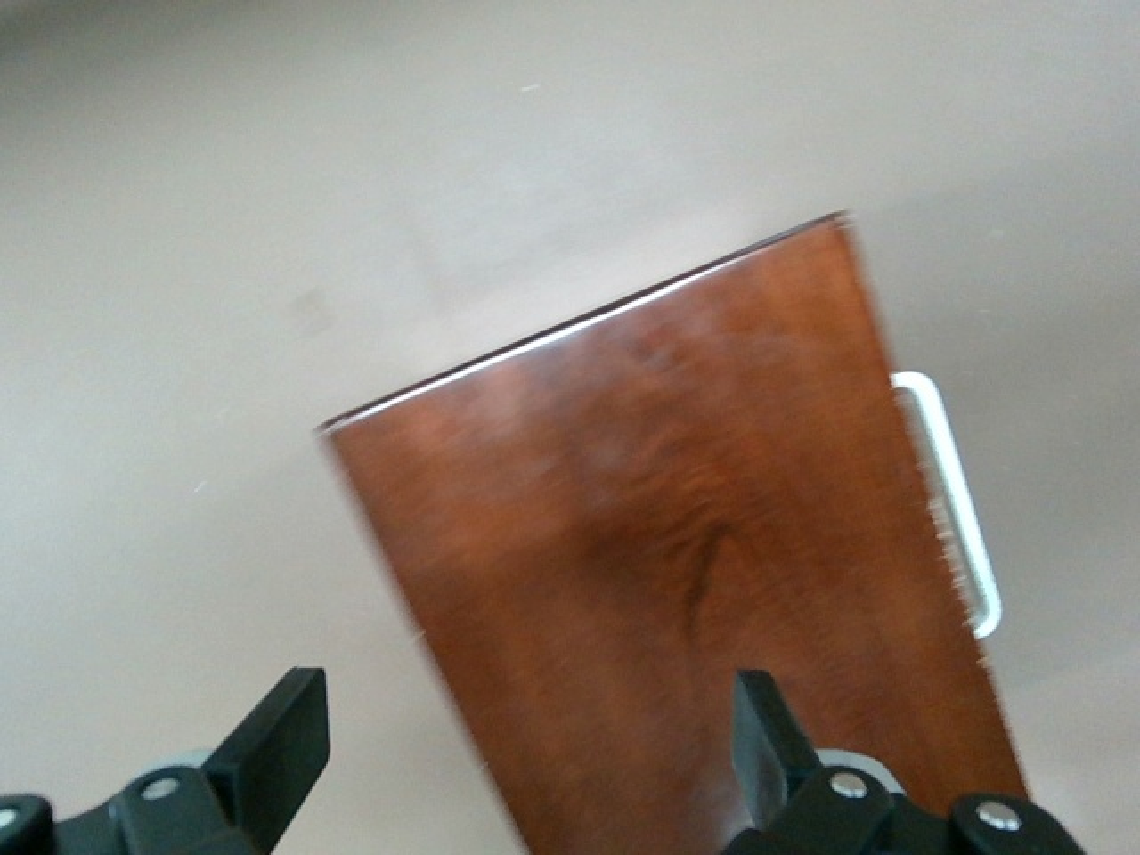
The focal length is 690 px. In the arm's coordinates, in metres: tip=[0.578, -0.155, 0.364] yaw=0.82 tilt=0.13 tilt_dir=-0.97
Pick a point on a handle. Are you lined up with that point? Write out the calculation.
Handle: pixel (932, 414)
Going straight down, the gripper lands at: (562, 493)
Gap right in the image: about 0.197 m
Gap up in the image: about 0.023 m
Image right, in the arm's axes = (cos(yaw), sin(yaw)) = (cos(0.82), sin(0.82)) = (0.682, 0.731)
Image up, in the arm's axes = (-sin(yaw), cos(yaw)) = (-0.731, 0.682)
Move = gap right * image right + gap up * image up = 0.197 * (0.682, 0.731) + 0.023 * (-0.731, 0.682) = (0.118, 0.160) m
New position = tip + move = (0.578, -0.155) + (0.118, 0.160) = (0.696, 0.005) m
Distance to move = sqrt(0.118^2 + 0.160^2) = 0.199 m
Lined up (within 0.02 m)? 0.199 >= 0.02, so no
